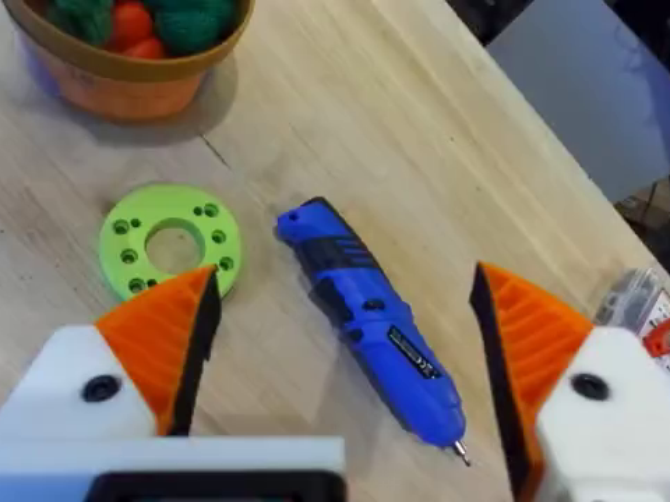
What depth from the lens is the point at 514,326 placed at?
0.474ft

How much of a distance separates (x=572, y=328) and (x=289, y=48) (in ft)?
1.201

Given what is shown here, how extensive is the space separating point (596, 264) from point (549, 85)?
1.012 meters

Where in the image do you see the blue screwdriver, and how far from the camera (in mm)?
(369, 328), 354 mm

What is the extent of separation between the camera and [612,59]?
1.272 meters

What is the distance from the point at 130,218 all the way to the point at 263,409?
15.3 centimetres

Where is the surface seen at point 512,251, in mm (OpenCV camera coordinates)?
(168, 1, 481)

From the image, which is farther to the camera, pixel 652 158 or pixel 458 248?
pixel 652 158

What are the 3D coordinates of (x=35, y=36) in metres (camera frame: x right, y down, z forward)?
(-0.155, -0.111, 0.264)

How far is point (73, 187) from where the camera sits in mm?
332

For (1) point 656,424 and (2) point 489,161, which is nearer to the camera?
(1) point 656,424

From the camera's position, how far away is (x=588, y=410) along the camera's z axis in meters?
0.111

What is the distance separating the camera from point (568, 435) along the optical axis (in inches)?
4.12

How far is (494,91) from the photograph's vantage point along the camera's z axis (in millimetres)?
527

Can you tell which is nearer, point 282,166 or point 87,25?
point 87,25

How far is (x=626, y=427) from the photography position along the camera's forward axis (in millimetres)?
106

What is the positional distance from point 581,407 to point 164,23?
0.990 feet

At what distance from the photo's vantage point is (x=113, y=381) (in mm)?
119

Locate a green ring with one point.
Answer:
(166,244)
